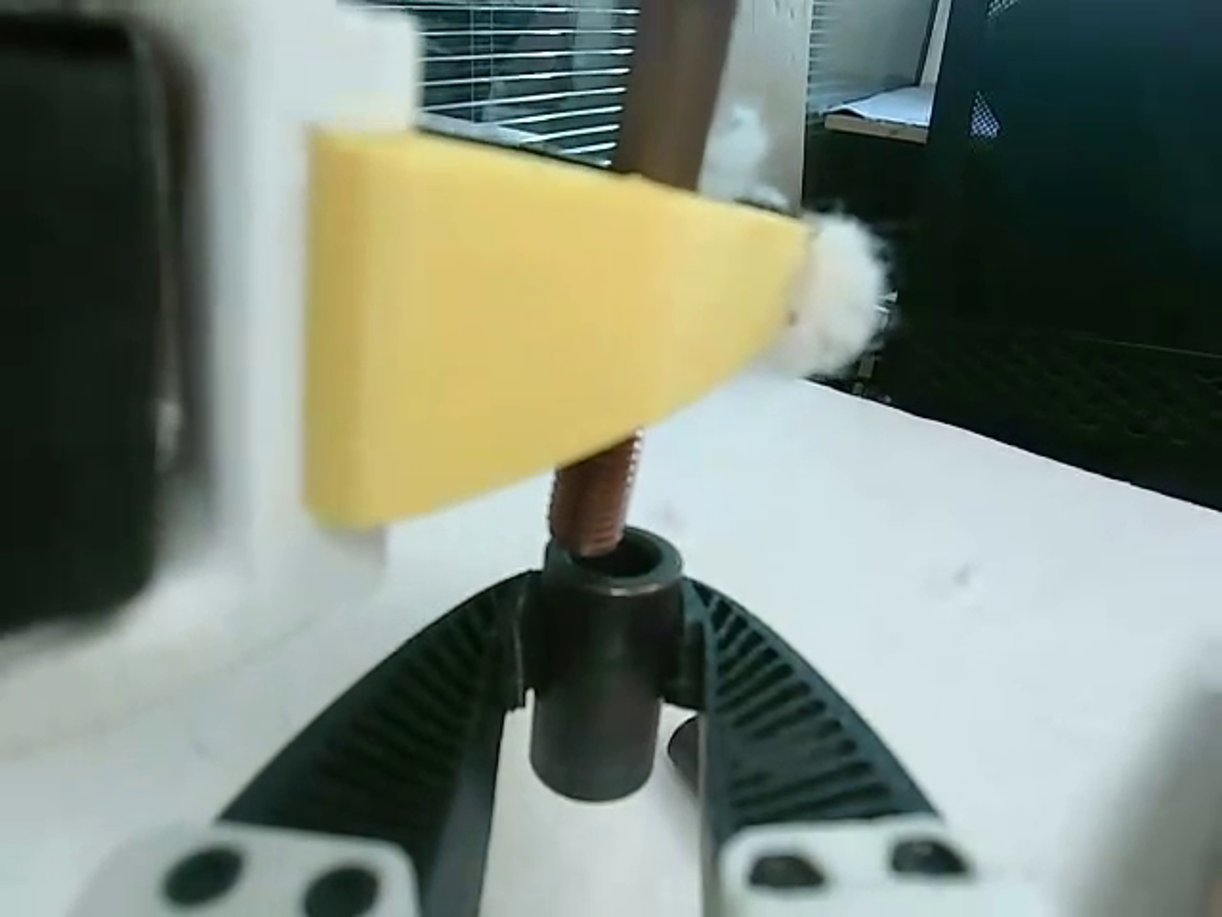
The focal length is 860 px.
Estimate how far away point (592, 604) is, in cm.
11.4
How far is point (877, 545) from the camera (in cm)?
36.0
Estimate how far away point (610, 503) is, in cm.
10.8
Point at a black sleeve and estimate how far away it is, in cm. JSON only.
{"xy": [606, 673], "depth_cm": 11.7}
